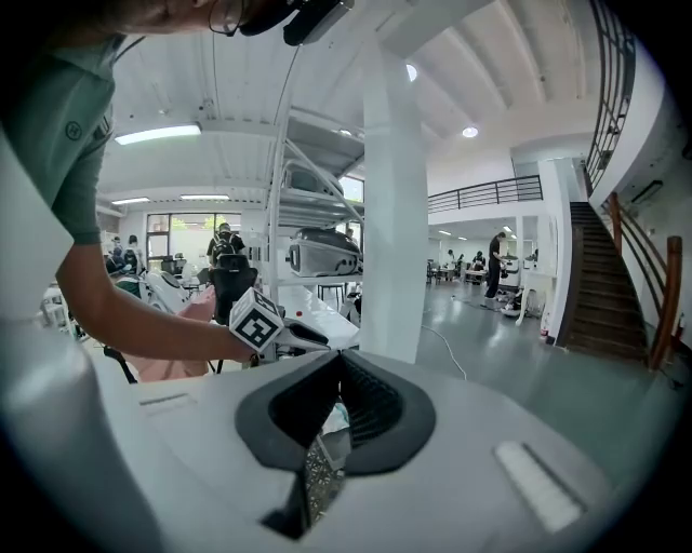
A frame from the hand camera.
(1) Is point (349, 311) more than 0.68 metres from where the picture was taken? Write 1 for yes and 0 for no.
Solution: 1
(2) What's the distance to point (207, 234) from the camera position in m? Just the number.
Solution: 4.26
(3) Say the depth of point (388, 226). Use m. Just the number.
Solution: 0.68
